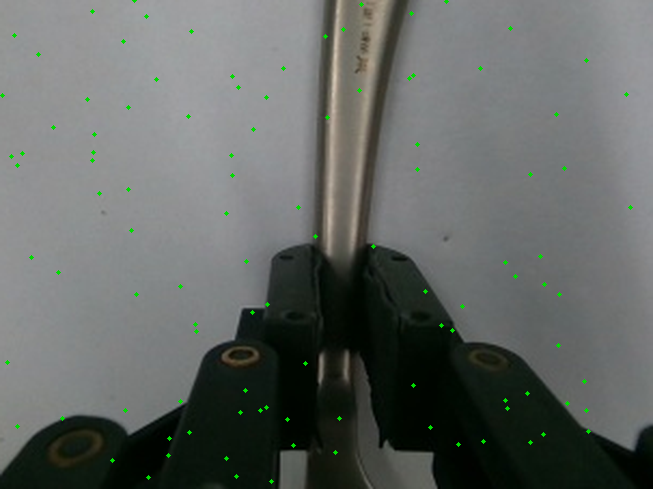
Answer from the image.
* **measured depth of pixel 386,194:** 10.1 centimeters.
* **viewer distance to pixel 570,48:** 10.5 centimeters.
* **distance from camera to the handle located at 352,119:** 8.3 centimeters.
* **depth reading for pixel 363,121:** 8.4 centimeters.
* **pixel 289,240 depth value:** 10.1 centimeters.
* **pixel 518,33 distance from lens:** 10.4 centimeters.
